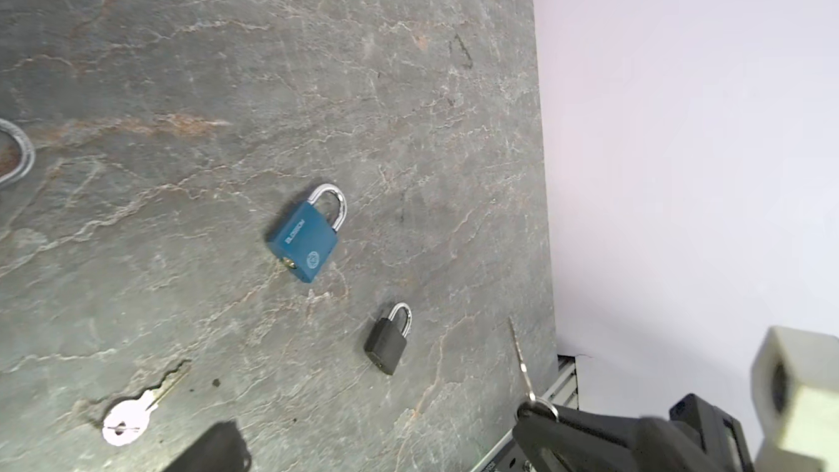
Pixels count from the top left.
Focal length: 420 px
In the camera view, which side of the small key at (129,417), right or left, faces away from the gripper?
left
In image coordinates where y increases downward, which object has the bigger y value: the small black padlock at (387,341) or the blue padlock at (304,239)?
the small black padlock
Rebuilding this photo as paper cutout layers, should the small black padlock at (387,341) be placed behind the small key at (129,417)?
yes
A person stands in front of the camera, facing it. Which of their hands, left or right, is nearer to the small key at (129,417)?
right
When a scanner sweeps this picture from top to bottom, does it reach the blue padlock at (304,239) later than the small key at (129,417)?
no
